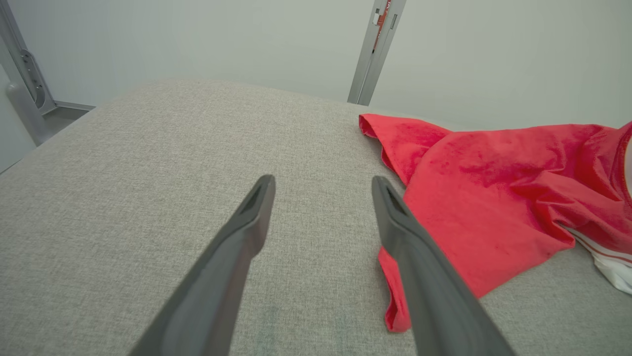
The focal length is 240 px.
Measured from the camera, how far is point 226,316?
63 millimetres

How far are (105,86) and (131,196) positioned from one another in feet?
2.573

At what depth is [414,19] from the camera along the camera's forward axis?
2.016 ft

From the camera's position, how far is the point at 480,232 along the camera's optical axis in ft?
0.736

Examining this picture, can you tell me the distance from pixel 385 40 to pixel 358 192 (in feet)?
1.860

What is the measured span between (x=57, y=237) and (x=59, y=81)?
89.8cm

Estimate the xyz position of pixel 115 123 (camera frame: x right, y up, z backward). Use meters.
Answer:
(-0.241, 0.057, -0.285)

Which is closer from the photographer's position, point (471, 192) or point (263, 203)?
point (263, 203)

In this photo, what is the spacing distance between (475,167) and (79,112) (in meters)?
1.129

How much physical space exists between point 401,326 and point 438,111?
29.83 inches

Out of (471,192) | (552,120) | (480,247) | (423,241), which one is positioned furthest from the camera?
(552,120)

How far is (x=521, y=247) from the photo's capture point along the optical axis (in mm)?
215

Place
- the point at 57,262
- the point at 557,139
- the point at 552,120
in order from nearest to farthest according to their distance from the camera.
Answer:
the point at 57,262
the point at 557,139
the point at 552,120

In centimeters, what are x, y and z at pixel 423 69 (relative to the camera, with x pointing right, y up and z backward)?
(31.6, 29.3, -69.3)

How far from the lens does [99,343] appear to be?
13.3cm

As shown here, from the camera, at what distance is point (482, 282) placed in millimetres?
189

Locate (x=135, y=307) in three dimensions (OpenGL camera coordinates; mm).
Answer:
(-114, -87, -149)

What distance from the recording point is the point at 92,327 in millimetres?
137

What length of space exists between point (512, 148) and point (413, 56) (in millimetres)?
473

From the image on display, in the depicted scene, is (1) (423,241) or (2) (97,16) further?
(2) (97,16)

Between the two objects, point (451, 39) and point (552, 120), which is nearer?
point (451, 39)

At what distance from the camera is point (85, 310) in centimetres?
14.2

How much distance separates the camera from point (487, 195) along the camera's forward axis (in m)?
0.269
